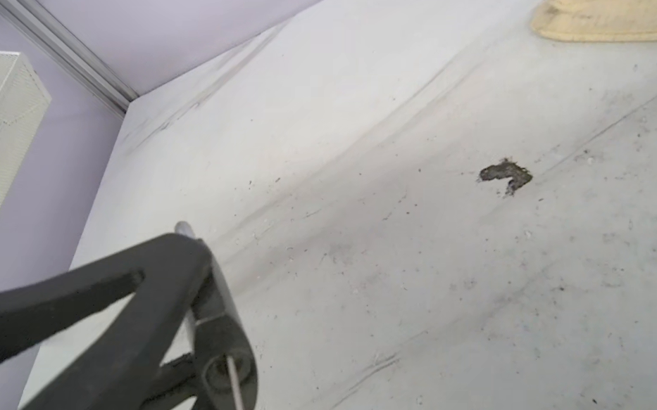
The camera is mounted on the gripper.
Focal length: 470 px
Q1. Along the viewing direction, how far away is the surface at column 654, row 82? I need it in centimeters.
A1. 31.4 centimeters from the camera.

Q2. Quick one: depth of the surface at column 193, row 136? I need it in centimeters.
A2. Roughly 56.5 centimeters.

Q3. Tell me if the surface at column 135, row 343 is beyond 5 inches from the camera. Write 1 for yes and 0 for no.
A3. 0

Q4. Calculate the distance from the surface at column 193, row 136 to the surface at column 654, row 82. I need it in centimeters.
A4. They're about 43.3 centimeters apart.

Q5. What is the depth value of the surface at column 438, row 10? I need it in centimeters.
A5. 44.5 centimeters or so.

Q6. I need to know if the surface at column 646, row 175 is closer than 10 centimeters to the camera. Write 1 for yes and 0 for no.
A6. 0

